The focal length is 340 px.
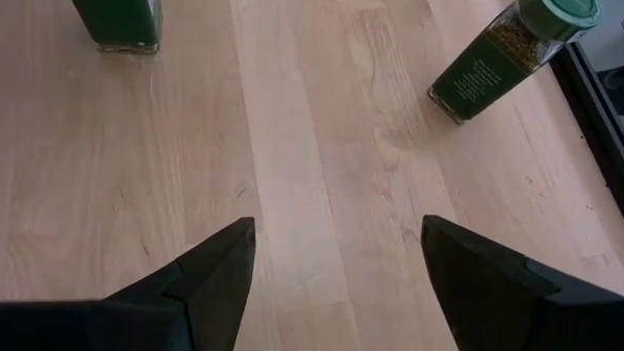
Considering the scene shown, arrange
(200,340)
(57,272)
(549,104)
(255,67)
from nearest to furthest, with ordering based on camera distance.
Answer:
(200,340) → (57,272) → (255,67) → (549,104)

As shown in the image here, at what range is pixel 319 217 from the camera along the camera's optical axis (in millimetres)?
226

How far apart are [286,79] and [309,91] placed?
1.9 cm

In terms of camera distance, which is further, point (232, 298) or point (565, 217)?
point (565, 217)

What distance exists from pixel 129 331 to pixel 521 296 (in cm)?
6.7

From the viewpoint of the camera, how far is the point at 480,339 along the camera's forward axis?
77 mm

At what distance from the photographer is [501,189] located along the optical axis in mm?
268

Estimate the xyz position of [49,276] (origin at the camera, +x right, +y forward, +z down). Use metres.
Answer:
(-0.143, 0.179, 0.055)

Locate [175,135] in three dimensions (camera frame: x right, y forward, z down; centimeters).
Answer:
(-9.1, 22.2, -2.6)

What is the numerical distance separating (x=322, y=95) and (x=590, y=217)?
9.43 inches

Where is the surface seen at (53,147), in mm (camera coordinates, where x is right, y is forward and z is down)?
(-159, 202, -17)

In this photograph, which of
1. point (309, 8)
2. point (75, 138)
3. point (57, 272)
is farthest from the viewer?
point (309, 8)

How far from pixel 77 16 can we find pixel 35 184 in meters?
0.126

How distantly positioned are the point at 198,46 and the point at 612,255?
0.359 meters

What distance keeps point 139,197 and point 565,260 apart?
30.7 centimetres

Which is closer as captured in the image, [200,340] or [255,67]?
[200,340]

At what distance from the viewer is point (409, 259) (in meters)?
0.230

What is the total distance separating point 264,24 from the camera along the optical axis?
270 millimetres

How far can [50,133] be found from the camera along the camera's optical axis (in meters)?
0.204

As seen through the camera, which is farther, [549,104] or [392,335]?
[549,104]

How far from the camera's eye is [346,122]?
256mm

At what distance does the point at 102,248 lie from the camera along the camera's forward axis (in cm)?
19.0

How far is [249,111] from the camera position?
24.0cm
